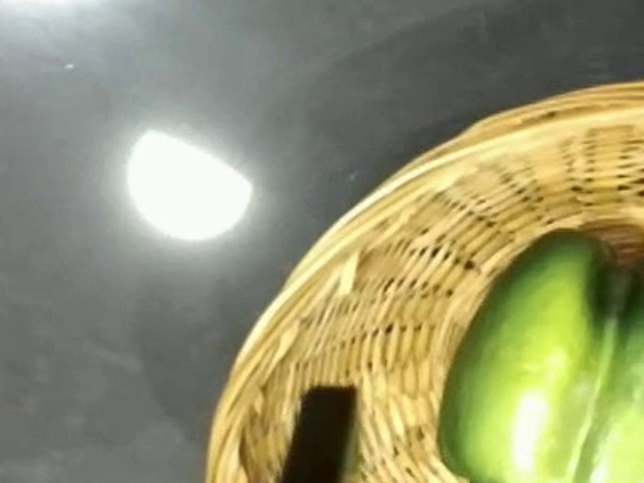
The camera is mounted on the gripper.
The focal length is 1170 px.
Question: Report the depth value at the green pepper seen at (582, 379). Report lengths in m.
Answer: 0.303m

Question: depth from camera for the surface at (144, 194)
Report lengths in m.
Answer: 0.388m

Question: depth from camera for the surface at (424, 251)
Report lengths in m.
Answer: 0.359m

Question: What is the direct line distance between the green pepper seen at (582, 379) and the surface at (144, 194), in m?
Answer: 0.159m

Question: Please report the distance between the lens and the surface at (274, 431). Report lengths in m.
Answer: 0.349m

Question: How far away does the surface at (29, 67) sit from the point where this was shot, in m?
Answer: 0.382m

